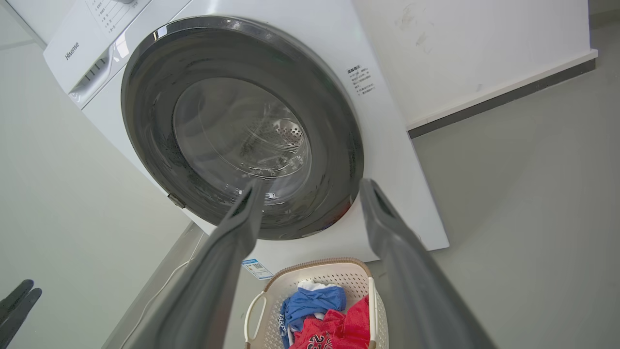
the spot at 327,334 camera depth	20 in
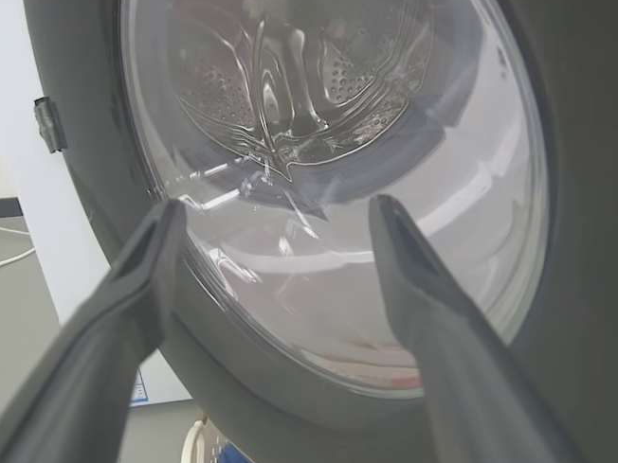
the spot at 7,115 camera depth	16 in
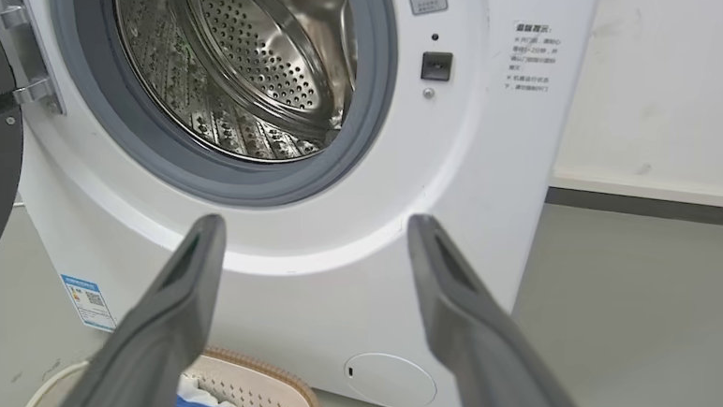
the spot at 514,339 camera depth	3 in
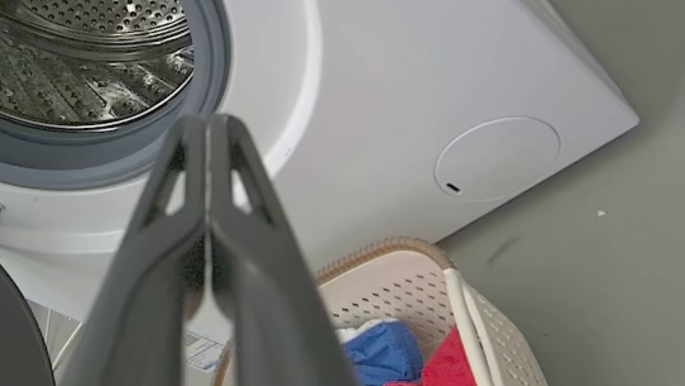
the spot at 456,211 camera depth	27 in
